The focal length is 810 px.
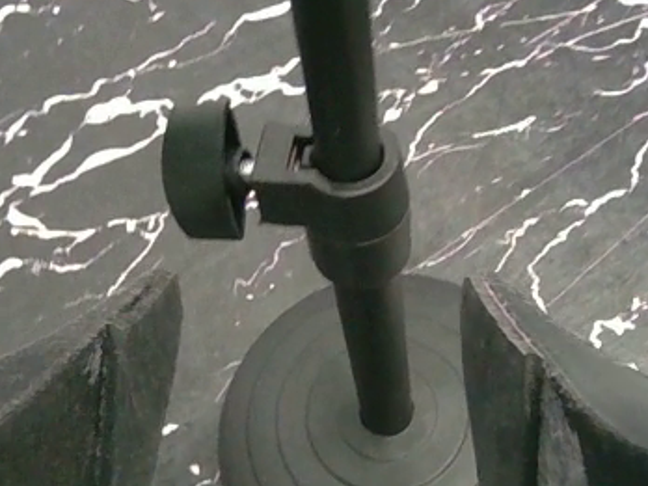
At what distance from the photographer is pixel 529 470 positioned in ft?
0.30

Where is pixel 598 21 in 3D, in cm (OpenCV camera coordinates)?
(12.7, -10.2, 36.1)

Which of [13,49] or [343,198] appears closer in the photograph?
[343,198]

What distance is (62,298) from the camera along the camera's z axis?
31.9cm

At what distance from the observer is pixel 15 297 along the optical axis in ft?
1.06

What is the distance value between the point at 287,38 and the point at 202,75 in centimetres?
4.5

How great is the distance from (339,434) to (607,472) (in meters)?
0.21

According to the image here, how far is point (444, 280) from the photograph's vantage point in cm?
30.0

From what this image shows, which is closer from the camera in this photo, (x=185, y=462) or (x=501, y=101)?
(x=185, y=462)

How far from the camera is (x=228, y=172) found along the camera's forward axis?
0.16 metres

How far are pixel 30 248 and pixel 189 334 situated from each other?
0.271 feet

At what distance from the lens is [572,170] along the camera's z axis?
12.53 inches

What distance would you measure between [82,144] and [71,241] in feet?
0.17

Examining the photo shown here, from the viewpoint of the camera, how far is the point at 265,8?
395 millimetres

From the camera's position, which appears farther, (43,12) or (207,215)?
(43,12)

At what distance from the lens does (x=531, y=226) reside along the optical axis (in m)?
0.31

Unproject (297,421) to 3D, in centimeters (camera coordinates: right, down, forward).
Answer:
(-0.9, 6.0, 27.8)

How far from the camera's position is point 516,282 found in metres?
0.29

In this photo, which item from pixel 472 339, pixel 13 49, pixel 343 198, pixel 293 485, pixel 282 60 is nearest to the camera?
pixel 472 339

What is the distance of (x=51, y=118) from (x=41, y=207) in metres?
0.05

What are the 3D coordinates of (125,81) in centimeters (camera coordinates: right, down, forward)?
(-9.3, -7.7, 38.1)

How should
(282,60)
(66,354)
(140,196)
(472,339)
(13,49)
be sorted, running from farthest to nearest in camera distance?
(13,49) → (282,60) → (140,196) → (472,339) → (66,354)

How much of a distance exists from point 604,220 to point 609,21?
112mm
